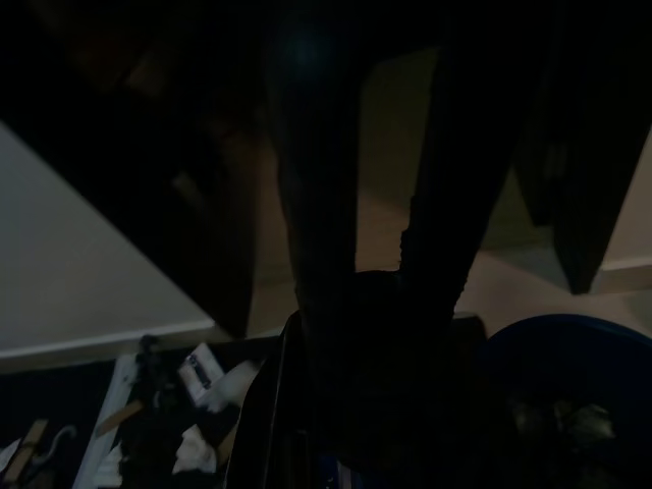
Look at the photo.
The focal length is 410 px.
Question: How far is point (x=574, y=271) away from point (x=225, y=337) (inches)? Roughly is fine. Number only.
Answer: 31

Question: depth of point (x=225, y=337)
Use inches. Roughly is fine. Number only.
Answer: 39

Question: In terms of distance from the camera, by what margin does point (x=177, y=320) exceed point (x=585, y=268) (inches)? Roughly is fine. Number only.
Answer: 7

Question: What's the depth to point (x=230, y=344) (inches)? Roughly is fine. Number only.
Answer: 39

Question: Guess how far point (x=574, y=271) is from the lens. Use inches. Roughly is fine. Number only.
Answer: 33

Question: In the actual world, point (x=585, y=268) is how far from point (x=209, y=376) (inches)? Roughly is fine. Number only.
Answer: 33

Question: Guess how far point (x=209, y=376) is from the lens. Use inches. Roughly is fine. Number only.
Answer: 37

Question: How far away does point (x=163, y=295) sit from the point where this was shot (inches)? Roughly is fine. Number only.
Answer: 35

